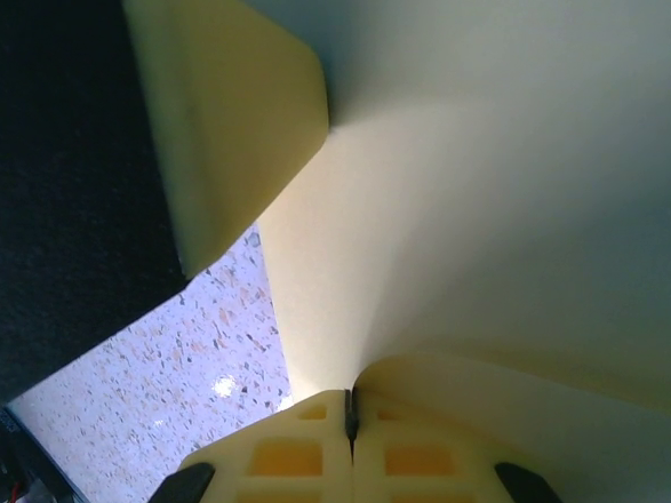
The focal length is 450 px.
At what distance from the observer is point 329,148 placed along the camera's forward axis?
0.08 meters

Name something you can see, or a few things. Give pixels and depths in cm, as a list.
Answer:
- paper (494,198): 6.6 cm

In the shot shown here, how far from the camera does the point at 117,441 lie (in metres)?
0.21

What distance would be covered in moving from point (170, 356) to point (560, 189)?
0.429 feet

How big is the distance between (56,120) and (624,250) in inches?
2.63

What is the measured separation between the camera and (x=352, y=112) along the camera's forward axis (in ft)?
0.25

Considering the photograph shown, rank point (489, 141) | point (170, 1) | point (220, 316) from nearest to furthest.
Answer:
point (170, 1) < point (489, 141) < point (220, 316)

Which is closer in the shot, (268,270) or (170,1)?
(170,1)

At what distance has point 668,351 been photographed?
5.7 cm

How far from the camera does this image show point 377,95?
0.239ft

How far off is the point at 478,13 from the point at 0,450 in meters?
0.44

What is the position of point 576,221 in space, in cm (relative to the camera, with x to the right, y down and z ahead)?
(3.3, -0.4, 6.0)

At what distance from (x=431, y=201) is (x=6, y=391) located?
61 mm

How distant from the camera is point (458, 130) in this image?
66 mm

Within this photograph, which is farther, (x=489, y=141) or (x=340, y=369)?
(x=340, y=369)

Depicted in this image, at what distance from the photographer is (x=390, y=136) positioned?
0.242 feet

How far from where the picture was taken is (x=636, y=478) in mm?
63

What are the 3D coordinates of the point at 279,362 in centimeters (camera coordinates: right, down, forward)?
(-1.4, 2.8, 11.2)
